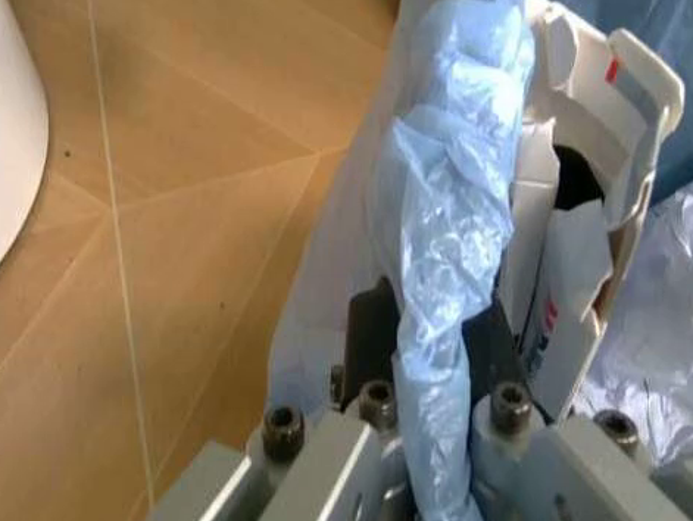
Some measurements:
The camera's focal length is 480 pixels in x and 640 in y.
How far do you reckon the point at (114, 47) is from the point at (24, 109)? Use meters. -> approx. 0.130 m
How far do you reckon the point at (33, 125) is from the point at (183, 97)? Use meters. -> approx. 0.137 m
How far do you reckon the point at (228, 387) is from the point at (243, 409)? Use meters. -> approx. 0.020 m
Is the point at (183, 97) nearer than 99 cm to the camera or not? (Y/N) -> Y
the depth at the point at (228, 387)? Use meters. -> approx. 0.412 m
